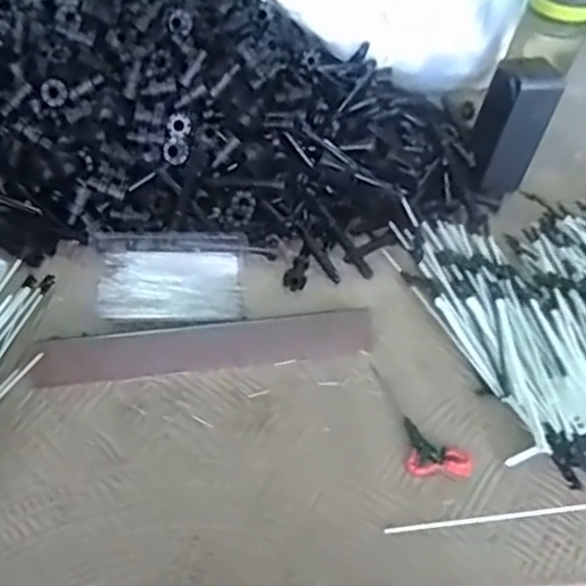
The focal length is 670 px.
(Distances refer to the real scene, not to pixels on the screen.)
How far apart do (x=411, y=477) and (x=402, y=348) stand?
4.96 inches

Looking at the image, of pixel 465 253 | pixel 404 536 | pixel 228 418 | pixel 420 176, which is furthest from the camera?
pixel 420 176

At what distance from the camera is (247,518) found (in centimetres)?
45.8

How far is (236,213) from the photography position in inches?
25.13

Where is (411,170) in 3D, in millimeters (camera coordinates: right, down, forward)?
(117, -123, 727)

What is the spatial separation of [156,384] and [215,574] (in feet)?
0.548

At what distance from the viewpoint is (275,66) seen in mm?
724

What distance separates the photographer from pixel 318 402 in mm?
538

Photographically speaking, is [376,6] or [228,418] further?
[376,6]

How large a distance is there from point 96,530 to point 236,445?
4.80 inches

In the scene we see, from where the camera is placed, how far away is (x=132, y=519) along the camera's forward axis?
442mm

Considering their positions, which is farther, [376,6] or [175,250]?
[376,6]

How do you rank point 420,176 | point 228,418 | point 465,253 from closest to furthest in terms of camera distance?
point 228,418 < point 465,253 < point 420,176

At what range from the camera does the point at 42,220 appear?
636 millimetres

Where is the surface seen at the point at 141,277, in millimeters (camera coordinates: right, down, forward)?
(-141, -14, 606)

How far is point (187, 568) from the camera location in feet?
1.385

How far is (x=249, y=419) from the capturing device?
520 mm

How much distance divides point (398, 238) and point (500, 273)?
3.93 inches

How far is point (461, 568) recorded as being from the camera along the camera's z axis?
458 millimetres

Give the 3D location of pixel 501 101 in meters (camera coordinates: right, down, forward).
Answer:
(0.202, -0.188, 0.726)

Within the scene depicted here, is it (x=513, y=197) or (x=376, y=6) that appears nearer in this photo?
(x=513, y=197)

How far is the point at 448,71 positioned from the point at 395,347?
41.5 centimetres

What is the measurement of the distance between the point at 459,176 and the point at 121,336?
414mm
